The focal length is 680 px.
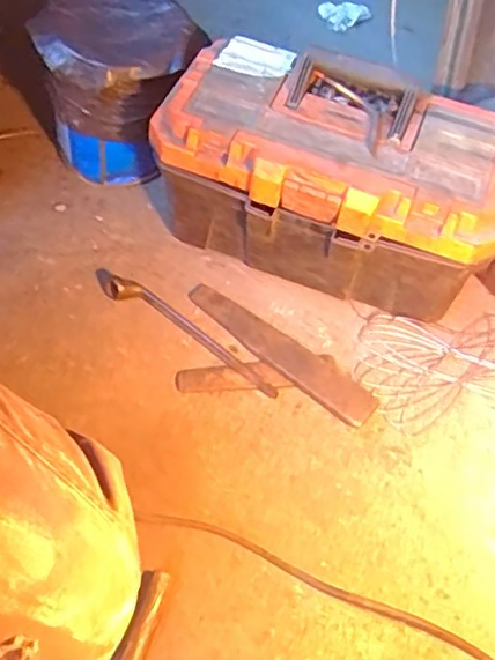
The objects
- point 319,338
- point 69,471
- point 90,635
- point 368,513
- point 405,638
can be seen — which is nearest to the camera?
point 90,635

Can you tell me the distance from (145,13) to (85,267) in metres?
0.318

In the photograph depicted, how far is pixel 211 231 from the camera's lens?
0.833 m

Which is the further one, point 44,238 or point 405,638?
point 44,238

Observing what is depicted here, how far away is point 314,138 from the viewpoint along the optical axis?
705 mm

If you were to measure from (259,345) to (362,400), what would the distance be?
0.441 ft

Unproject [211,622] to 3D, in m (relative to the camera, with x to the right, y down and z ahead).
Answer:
(-0.034, 0.268, 0.641)

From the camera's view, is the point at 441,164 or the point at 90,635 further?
the point at 441,164

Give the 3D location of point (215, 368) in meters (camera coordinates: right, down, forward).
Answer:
(-0.036, 0.042, 0.777)

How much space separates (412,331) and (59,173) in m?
0.516

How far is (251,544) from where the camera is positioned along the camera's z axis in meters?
0.680

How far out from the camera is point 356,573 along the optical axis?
2.205 feet

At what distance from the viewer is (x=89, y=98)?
786 mm

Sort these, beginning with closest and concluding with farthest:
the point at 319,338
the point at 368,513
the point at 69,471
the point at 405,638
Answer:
1. the point at 69,471
2. the point at 405,638
3. the point at 368,513
4. the point at 319,338

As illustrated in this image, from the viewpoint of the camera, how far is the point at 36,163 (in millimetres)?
937

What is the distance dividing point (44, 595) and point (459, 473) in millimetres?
511

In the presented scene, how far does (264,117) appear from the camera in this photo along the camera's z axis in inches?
28.24

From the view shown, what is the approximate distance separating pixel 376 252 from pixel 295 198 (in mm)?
103

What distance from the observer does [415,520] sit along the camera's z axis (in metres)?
0.706

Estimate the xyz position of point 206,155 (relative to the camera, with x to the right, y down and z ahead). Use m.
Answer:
(-0.044, -0.186, 0.712)

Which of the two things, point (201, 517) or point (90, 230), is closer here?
point (201, 517)

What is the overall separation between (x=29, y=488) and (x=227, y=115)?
479mm

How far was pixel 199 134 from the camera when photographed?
0.704 meters
